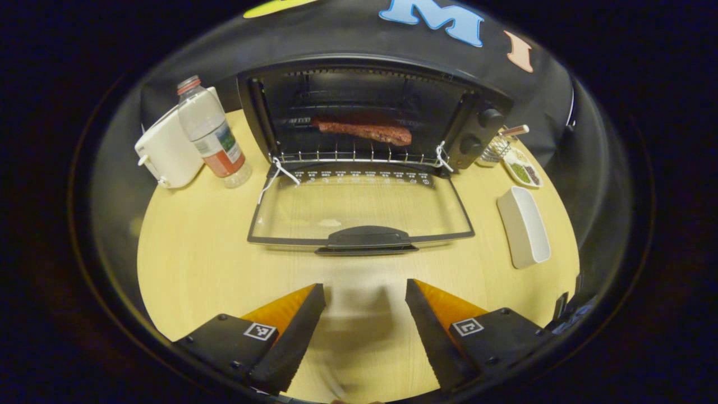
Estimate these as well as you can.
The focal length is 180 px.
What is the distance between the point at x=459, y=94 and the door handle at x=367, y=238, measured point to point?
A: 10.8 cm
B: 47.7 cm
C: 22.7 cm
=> C
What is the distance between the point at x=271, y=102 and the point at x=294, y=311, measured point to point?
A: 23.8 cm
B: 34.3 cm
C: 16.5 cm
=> A
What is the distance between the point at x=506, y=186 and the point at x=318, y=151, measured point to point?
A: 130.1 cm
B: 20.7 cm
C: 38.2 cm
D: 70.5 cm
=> C
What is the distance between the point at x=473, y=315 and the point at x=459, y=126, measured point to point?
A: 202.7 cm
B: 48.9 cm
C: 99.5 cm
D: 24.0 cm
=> D
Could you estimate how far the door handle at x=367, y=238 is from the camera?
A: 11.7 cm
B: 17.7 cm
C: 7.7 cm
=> B
